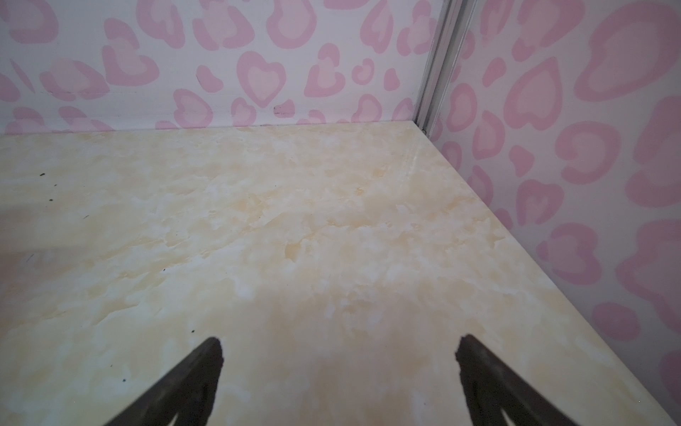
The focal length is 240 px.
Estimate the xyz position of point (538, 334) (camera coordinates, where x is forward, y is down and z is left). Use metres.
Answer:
(0.193, 0.092, -0.162)

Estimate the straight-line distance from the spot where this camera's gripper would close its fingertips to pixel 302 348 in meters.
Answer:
0.093

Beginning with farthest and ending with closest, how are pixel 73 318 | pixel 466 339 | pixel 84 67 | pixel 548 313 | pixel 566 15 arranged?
pixel 84 67
pixel 566 15
pixel 548 313
pixel 73 318
pixel 466 339

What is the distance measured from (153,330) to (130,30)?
0.357m

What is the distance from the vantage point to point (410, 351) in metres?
0.178

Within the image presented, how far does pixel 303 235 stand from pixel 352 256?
5.4 centimetres

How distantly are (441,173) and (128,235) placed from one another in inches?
14.50

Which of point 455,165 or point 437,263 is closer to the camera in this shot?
point 437,263

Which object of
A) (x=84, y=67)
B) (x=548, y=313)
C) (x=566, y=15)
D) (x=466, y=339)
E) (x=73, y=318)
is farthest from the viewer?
(x=84, y=67)

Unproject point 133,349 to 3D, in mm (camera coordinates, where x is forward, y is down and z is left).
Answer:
(166, 89, 143)

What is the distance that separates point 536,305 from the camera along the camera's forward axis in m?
0.210

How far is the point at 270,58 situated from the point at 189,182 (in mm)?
215

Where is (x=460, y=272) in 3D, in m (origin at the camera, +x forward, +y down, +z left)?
(0.227, 0.054, -0.117)

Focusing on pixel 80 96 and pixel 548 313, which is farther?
pixel 80 96

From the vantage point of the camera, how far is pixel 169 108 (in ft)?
1.236

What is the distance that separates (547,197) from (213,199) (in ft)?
1.281

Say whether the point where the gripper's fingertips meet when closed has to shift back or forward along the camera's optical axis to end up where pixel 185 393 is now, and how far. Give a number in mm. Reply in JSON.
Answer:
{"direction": "back", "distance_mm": 21}

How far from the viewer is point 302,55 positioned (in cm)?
36.9

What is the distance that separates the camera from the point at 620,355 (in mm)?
234

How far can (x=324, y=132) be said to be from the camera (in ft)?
1.276

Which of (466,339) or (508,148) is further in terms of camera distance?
(508,148)

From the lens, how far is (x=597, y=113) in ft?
0.766

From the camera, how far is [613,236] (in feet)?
0.760

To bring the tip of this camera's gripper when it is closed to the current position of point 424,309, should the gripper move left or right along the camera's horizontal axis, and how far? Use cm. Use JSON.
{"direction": "right", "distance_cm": 7.3}

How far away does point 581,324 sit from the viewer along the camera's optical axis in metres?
0.202

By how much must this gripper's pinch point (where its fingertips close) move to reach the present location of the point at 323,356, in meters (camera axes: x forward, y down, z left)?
(0.077, 0.046, 0.010)

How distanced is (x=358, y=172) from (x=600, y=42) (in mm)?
261
